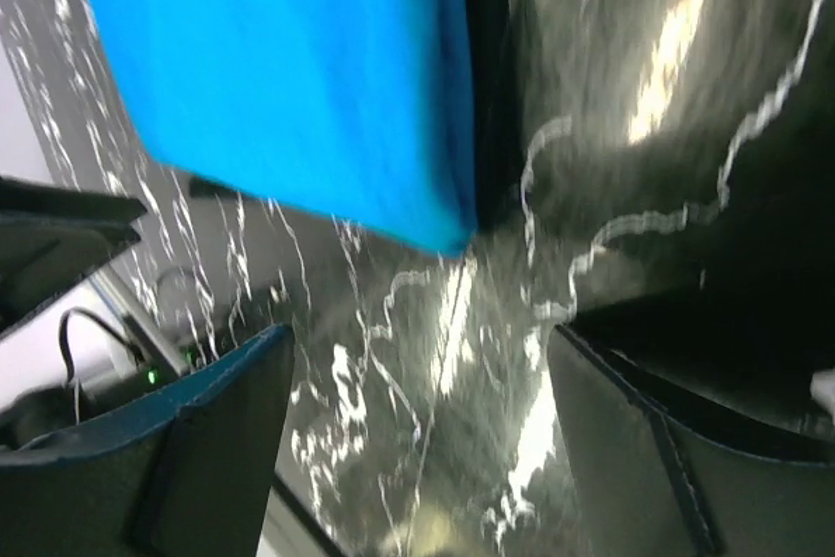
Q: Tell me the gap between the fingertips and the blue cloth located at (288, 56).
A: 9 centimetres
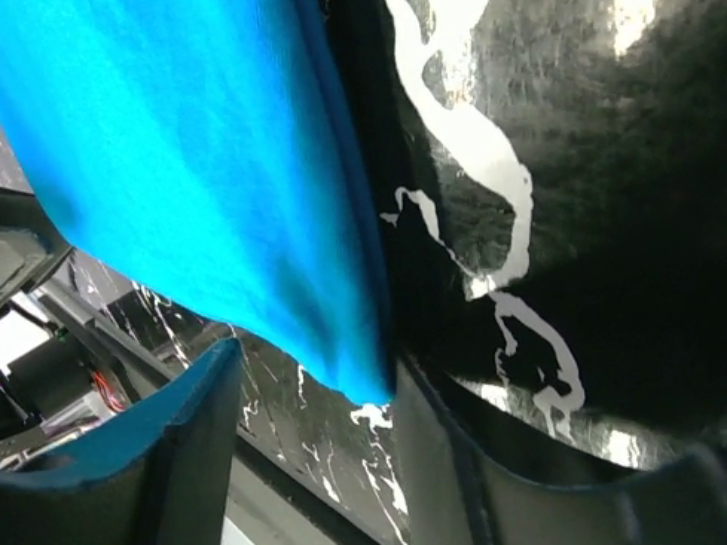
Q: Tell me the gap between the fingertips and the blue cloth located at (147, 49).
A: 8 centimetres
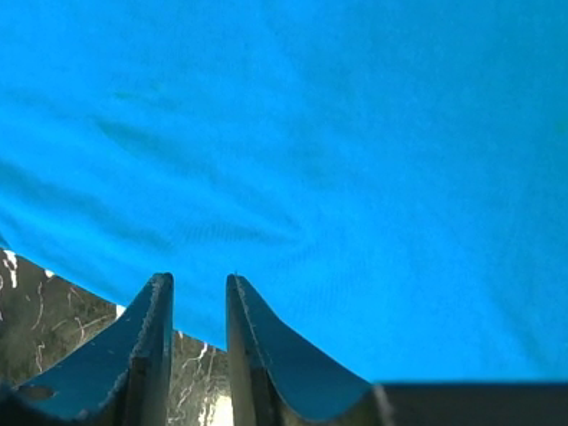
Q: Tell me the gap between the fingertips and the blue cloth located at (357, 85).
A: 11 centimetres
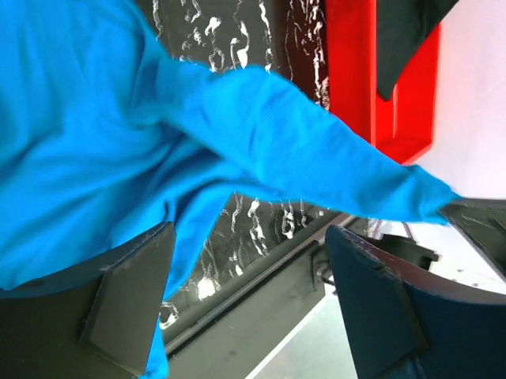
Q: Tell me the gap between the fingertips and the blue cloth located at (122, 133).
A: 16 centimetres
